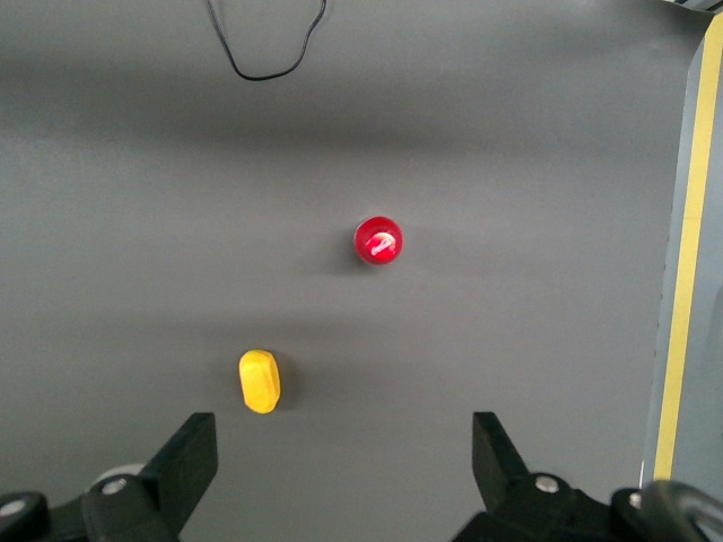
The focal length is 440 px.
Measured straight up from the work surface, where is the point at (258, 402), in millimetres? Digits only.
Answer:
41
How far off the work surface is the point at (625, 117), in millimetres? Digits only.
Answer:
0
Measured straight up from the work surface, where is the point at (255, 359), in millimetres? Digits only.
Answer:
35
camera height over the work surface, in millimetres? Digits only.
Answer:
563
